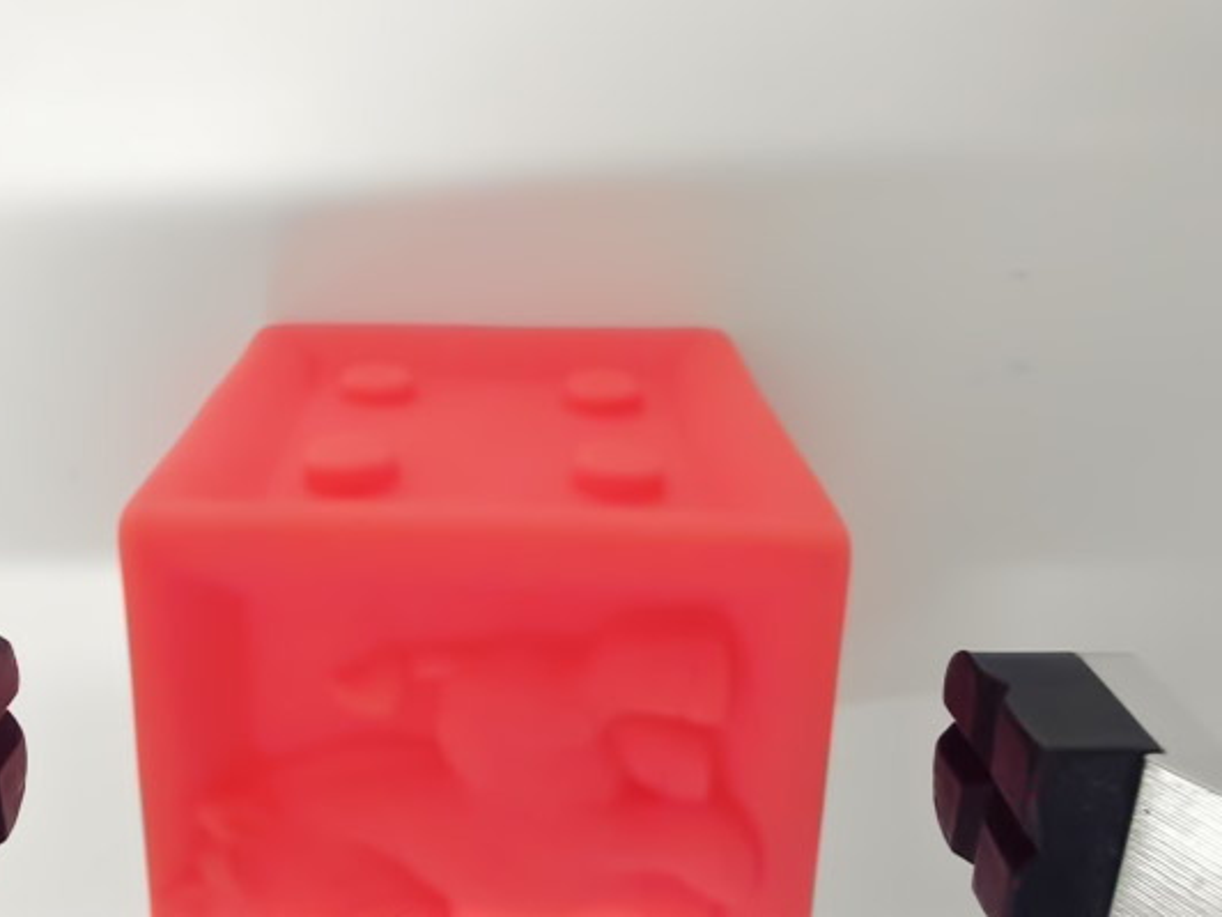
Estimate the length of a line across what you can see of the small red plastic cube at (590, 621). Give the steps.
Actual span ≈ 5.3 cm
Edges: (132, 621), (839, 621)
Span in the image = 839 − 132 = 707 px
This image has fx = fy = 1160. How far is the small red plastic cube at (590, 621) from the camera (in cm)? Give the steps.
Depth = focal length × actual span ÷ span in the image = 1160 × 5.3 ÷ 707 = 8.7 cm
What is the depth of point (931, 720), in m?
0.148
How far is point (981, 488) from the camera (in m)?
0.139
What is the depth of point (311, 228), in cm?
13.1
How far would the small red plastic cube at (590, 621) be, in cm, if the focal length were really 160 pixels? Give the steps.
Depth = focal length × actual span ÷ span in the image = 160 × 5.3 ÷ 707 = 1.2 cm
